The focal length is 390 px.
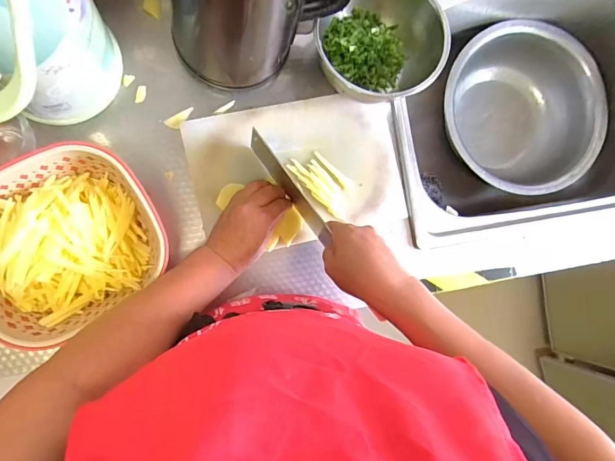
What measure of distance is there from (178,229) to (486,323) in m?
1.374

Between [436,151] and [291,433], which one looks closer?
[291,433]

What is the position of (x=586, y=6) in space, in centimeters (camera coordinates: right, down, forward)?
(56.2, -45.4, 84.9)

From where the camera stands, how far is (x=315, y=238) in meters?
0.537

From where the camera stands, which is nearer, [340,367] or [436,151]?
[340,367]

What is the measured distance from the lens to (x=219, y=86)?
0.537 metres

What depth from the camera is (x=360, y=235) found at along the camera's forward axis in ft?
1.370

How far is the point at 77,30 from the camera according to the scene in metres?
0.366

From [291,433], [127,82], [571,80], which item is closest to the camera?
[291,433]

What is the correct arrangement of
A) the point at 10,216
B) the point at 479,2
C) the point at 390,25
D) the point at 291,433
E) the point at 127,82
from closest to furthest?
the point at 291,433, the point at 10,216, the point at 127,82, the point at 390,25, the point at 479,2

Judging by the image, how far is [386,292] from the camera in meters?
0.386

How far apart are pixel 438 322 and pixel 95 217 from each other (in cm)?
38.7

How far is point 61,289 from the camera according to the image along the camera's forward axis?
1.387 feet

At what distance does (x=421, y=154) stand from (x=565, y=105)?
0.923ft

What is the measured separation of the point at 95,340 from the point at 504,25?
0.849m

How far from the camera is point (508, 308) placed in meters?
1.621

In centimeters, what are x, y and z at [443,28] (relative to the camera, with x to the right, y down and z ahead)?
(17.1, -25.5, 51.3)

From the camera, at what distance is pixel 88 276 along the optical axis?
433 millimetres

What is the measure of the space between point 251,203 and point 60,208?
0.709 ft

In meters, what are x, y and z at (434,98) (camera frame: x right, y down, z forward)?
(0.258, -0.268, 0.824)

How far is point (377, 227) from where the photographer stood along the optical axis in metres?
0.570

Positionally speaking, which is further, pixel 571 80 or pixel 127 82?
pixel 571 80

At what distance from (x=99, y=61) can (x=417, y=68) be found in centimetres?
40.4
